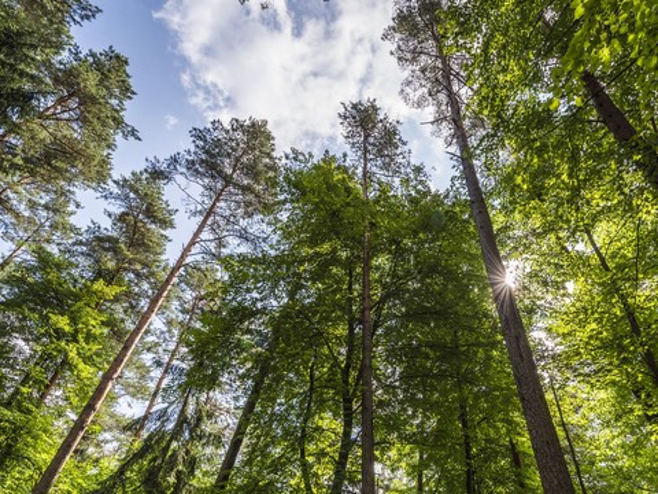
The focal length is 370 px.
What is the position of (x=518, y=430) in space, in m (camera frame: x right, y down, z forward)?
(4.45, 4.24, 7.97)

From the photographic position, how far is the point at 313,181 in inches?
319

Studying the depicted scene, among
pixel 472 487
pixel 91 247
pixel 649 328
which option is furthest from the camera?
pixel 91 247

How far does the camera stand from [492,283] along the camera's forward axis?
20.4ft

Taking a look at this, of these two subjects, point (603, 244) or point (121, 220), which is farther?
point (121, 220)

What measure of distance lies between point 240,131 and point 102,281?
7118 mm

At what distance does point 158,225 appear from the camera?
16398 millimetres

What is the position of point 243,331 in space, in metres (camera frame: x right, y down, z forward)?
(-1.67, 1.76, 8.02)

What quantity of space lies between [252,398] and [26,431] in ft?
26.1

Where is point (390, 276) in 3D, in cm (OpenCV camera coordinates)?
(153, 70, 858)

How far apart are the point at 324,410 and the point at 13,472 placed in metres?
9.86

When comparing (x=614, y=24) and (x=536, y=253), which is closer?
(x=614, y=24)

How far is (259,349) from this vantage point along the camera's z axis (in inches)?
338

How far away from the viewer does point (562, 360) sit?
699 centimetres

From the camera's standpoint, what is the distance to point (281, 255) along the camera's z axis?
8.20 m

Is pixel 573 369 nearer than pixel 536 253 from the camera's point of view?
Yes

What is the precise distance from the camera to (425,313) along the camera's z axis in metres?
7.66

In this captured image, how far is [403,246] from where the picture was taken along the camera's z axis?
8349 millimetres

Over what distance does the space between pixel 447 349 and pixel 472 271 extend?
205cm

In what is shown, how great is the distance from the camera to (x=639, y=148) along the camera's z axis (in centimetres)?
406

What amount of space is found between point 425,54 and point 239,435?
35.7 ft

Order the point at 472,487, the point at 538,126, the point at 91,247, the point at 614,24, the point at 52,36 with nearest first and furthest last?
1. the point at 614,24
2. the point at 538,126
3. the point at 472,487
4. the point at 52,36
5. the point at 91,247

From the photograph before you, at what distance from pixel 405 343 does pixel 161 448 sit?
21.3 ft
